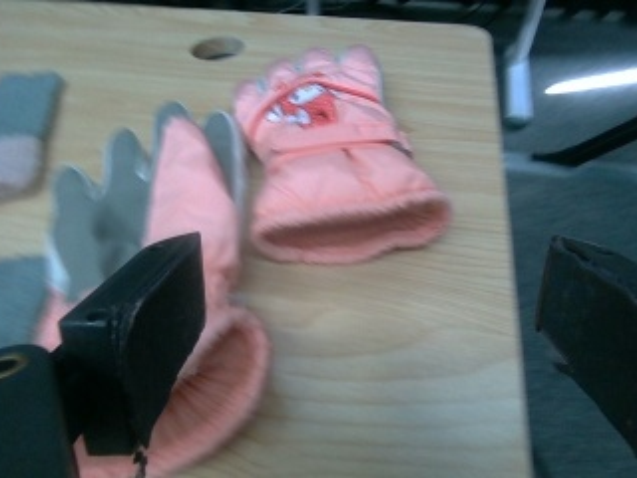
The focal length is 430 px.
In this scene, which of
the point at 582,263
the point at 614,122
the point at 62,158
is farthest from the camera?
the point at 614,122

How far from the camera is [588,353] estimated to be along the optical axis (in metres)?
0.077

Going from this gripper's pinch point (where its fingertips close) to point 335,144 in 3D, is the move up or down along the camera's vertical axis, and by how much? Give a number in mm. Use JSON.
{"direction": "up", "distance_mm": 56}

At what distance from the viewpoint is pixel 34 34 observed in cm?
44.3

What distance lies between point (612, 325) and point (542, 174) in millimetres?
1227

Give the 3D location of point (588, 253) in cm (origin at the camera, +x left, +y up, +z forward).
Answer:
(-5.1, -0.3, 8.0)

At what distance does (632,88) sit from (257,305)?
5.500ft

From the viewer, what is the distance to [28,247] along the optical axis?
0.250m

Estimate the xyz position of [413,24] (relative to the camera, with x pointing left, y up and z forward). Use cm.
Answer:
(-9.3, 21.1, 42.3)

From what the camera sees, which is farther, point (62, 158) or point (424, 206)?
point (62, 158)

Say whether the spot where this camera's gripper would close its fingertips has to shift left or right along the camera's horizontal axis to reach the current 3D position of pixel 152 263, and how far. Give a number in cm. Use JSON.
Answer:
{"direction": "left", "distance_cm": 4.2}

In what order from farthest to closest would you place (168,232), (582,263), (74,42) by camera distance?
(74,42), (168,232), (582,263)

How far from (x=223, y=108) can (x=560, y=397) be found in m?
0.780

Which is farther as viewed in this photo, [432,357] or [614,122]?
[614,122]

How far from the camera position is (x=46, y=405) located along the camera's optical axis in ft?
0.170

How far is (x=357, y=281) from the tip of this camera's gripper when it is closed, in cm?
11.4

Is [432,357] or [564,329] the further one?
[432,357]

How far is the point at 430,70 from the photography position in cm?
36.5

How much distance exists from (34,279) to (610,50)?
1.969 metres

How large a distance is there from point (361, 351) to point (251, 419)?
0.056 metres

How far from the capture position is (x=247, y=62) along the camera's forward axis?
387mm

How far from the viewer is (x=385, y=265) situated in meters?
0.231

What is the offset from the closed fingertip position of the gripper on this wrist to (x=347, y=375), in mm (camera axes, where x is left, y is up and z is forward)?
(-2, -54, 80)

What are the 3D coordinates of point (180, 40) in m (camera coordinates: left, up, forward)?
(0.134, 0.193, 0.422)

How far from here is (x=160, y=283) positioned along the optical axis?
2.90 inches

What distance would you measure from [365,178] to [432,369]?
3.68 inches

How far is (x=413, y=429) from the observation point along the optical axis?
0.176m
